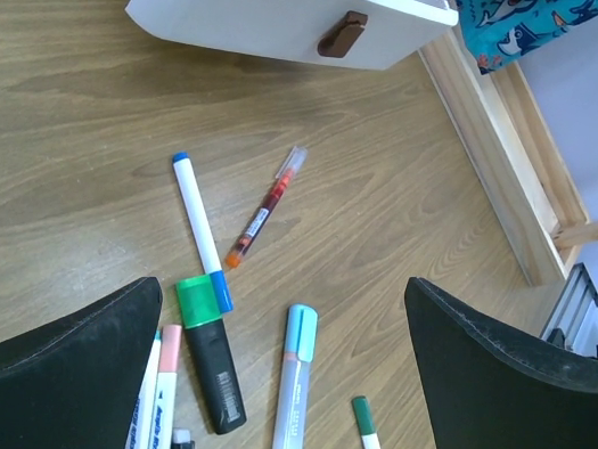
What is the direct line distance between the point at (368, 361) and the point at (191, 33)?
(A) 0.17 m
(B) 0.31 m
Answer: B
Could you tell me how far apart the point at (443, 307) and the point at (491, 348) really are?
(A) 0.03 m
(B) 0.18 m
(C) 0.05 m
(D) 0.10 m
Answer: A
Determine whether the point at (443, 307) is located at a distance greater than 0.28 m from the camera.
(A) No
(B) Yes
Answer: A
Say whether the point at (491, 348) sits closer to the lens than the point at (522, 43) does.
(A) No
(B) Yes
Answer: B
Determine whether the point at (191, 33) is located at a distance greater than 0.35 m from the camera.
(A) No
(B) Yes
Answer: A
